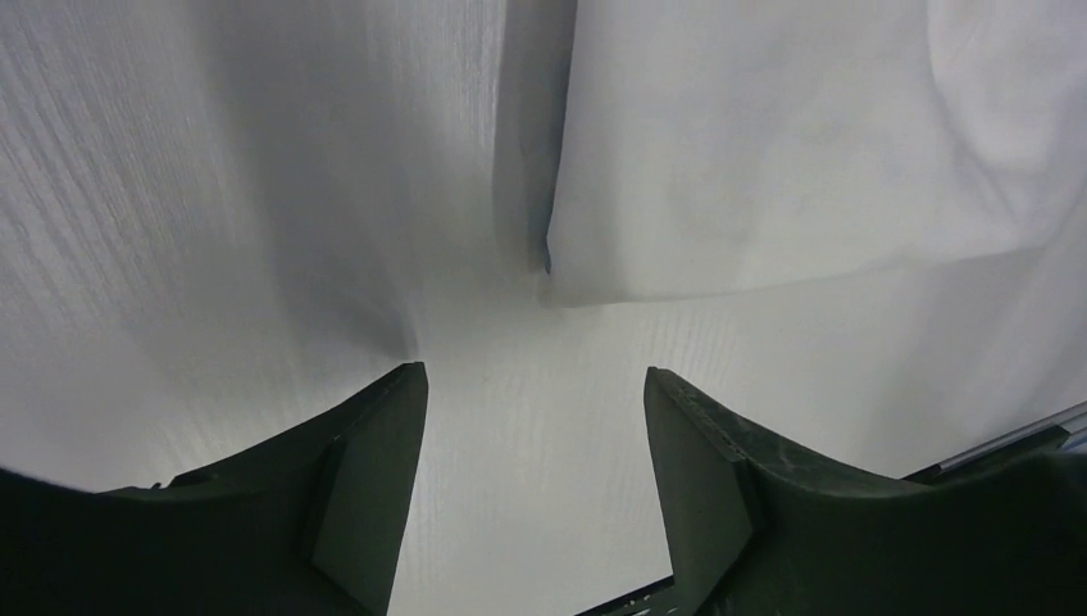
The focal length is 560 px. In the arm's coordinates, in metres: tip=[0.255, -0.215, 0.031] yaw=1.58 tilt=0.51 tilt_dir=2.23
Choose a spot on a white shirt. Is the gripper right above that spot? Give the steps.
White shirt: pixel (794, 143)
Going straight down, the gripper lands at: (506, 339)
Error right in the picture ≈ 0.079 m
Error up in the picture ≈ 0.054 m
Picture right, in the arm's axes = (cos(yaw), sin(yaw)) = (cos(1.58), sin(1.58)) = (-0.009, 1.000)
Picture up, in the arm's axes = (-sin(yaw), cos(yaw)) = (-1.000, -0.009)
Move = error right · picture right + error up · picture up = 0.079 · (-0.009, 1.000) + 0.054 · (-1.000, -0.009) = (-0.055, 0.079) m
New position = tip + move = (0.255, -0.215) + (-0.055, 0.079) = (0.200, -0.136) m
Distance to move = √((-0.055)² + 0.079²) = 0.096 m
Lined up (within 0.02 m)? 0.096 ≥ 0.02, so no
